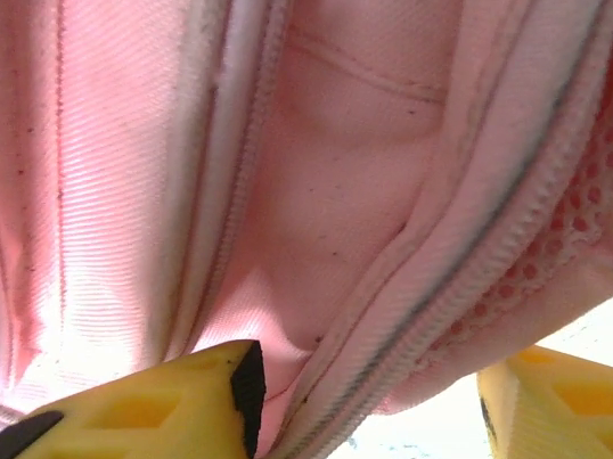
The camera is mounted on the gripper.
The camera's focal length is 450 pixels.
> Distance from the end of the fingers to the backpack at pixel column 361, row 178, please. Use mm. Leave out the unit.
39
